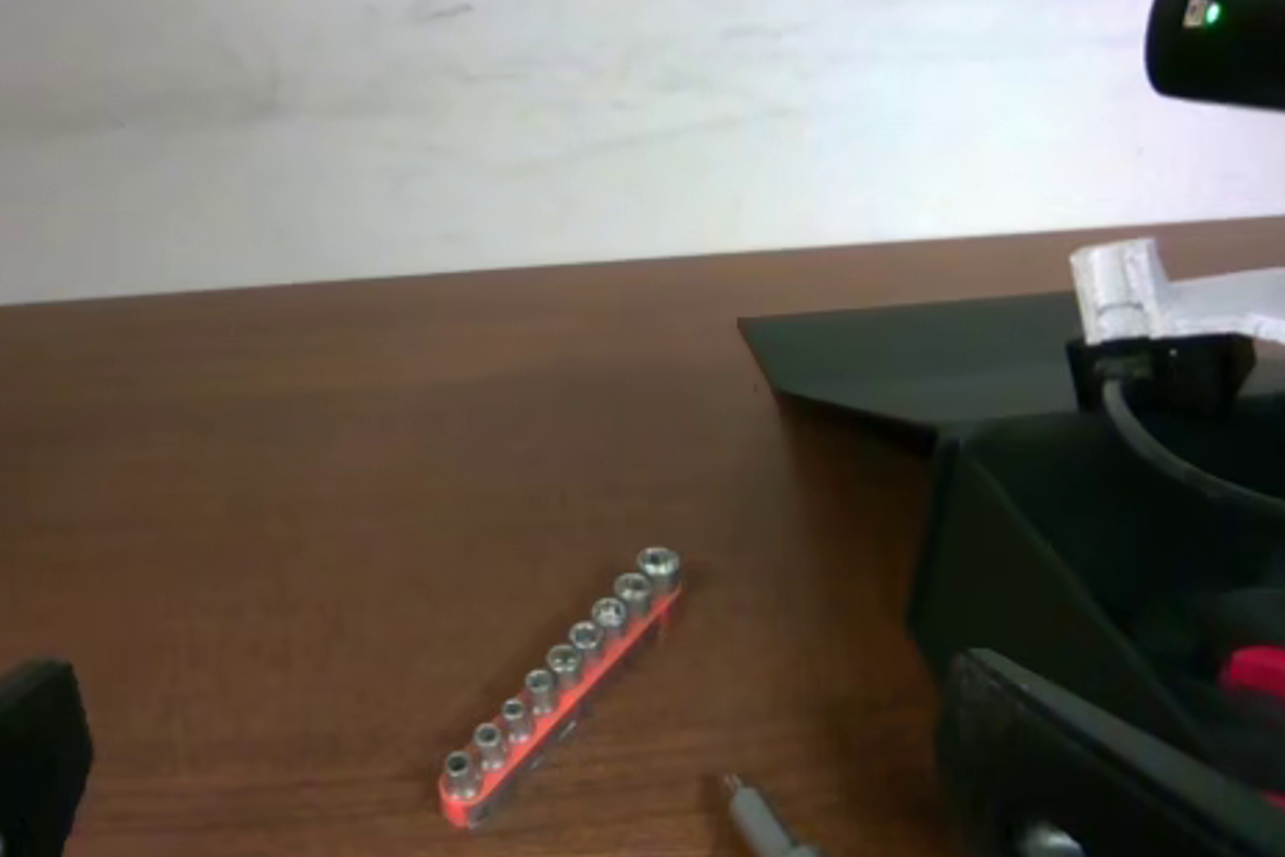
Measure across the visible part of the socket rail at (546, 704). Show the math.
Real span ≈ 12.0 cm
Opposite edges: (443, 814), (680, 563)
Span in pixels = √((680 − 443)² + (814 − 563)²) = 345 px
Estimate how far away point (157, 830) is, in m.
0.276
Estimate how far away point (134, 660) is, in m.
0.340
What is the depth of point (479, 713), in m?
0.308
